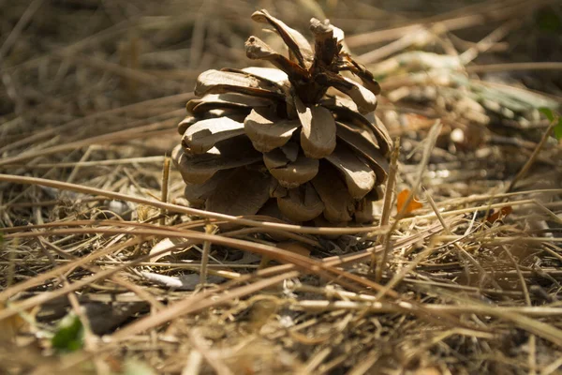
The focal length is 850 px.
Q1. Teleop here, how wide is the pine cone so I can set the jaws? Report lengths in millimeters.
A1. About 76 mm across.

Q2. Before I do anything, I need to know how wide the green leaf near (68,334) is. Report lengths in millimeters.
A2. Approximately 8 mm.

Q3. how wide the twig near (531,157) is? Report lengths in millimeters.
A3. 2 mm or so.

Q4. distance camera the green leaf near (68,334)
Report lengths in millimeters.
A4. Somewhere near 241 mm.

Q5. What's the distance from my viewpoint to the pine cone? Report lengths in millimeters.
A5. Close to 287 mm.

